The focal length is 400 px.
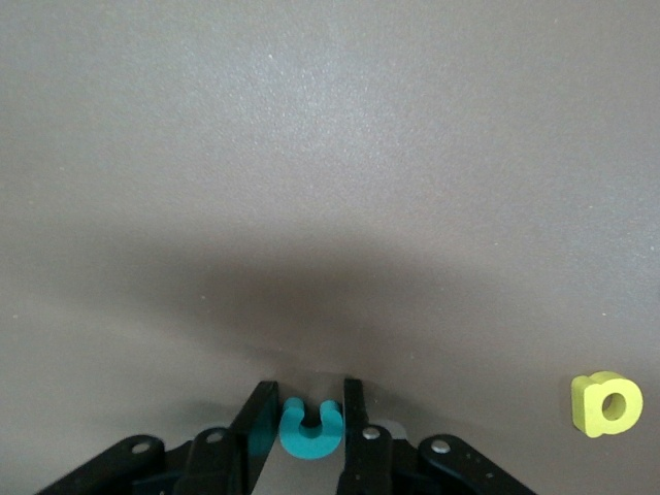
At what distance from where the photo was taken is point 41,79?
134 mm

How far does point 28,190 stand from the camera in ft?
0.45

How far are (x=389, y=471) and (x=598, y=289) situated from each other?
0.12 m

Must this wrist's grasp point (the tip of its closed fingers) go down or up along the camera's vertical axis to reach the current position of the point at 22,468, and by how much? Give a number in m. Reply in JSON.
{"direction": "down", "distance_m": 0.021}

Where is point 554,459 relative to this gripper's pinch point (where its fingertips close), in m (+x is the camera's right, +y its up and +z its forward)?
(0.104, -0.026, 0.003)

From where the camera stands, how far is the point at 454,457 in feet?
0.34

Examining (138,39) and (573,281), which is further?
(573,281)

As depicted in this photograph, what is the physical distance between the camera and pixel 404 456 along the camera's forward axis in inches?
4.49

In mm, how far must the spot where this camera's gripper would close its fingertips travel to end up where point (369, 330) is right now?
42

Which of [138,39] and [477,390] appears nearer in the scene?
[138,39]

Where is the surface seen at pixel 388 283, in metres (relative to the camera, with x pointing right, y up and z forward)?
(0.021, -0.012, 0.152)

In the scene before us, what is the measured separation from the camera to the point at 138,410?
0.15 meters

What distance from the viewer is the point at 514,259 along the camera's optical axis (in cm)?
15.4

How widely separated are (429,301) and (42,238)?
14.3 centimetres

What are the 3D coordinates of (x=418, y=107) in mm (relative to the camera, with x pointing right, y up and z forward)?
(31, 52, 143)

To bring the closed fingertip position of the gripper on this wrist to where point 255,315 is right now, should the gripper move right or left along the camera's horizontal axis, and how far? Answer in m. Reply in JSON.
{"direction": "left", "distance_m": 0.019}

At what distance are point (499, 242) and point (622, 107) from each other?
68 millimetres

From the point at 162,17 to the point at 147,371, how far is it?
0.414 ft

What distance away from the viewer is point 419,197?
0.15m

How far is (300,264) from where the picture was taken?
0.15 metres

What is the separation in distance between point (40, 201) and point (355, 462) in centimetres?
13.5

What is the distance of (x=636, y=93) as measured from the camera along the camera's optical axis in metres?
0.15

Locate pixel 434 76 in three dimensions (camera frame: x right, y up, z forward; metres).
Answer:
(0.036, 0.063, 0.142)

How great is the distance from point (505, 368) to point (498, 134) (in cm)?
9.2
